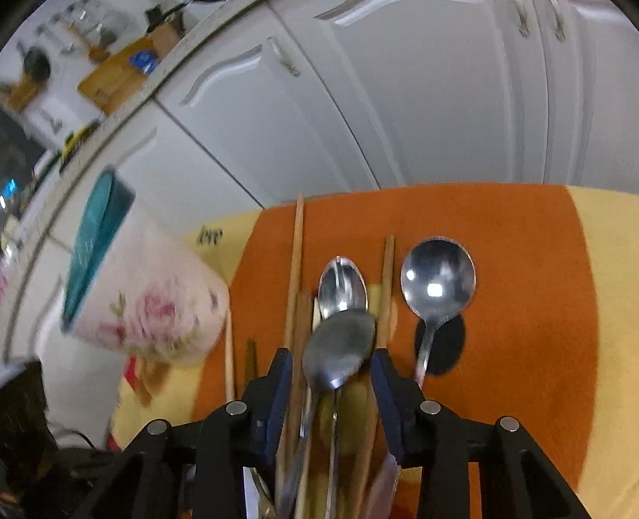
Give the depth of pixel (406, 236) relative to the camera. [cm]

16.0

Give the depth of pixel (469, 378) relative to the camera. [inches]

4.0

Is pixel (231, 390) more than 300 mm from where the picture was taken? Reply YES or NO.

NO

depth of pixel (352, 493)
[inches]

3.6

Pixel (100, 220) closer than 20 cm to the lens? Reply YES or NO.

YES

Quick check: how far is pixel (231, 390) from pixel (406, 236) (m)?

0.152

